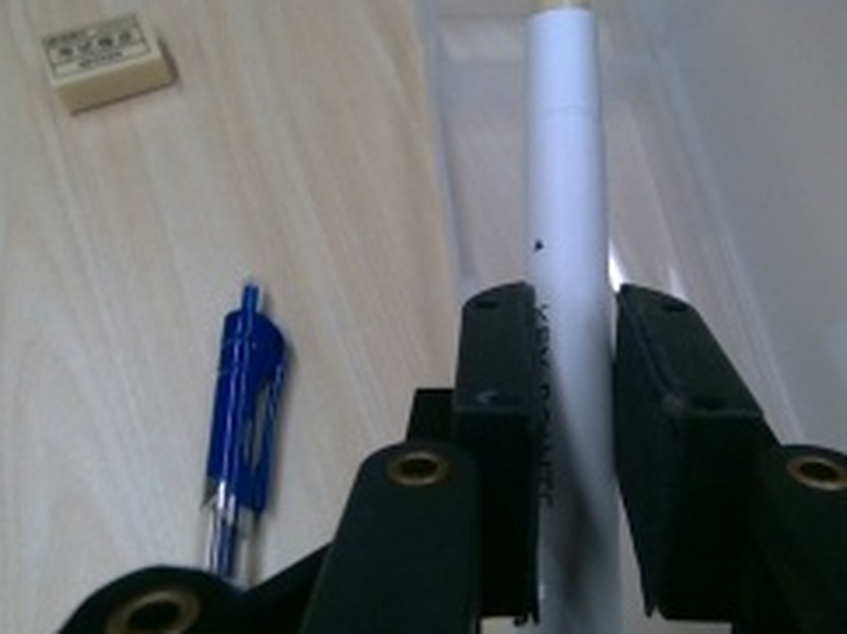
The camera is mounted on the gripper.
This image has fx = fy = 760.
Which is nearer the left edge of the frame, the blue pen @ 253,345 or the small tan eraser @ 106,64? The small tan eraser.
To bring the small tan eraser @ 106,64 into the middle of the view after focusing on the blue pen @ 253,345, should I tell the operator to pan left or right? Left.
